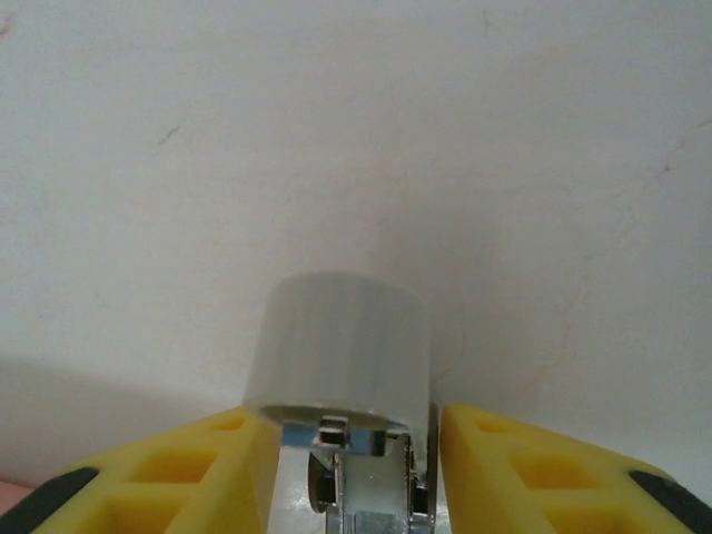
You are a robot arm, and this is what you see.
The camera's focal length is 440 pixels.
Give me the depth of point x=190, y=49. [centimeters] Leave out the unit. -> 11.5
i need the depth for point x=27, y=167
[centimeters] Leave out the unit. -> 12.6
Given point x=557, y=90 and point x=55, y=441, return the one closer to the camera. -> point x=557, y=90
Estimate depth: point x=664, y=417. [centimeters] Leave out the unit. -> 10.2
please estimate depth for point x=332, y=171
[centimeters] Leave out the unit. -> 11.1
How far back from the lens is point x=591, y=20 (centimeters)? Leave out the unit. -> 9.9
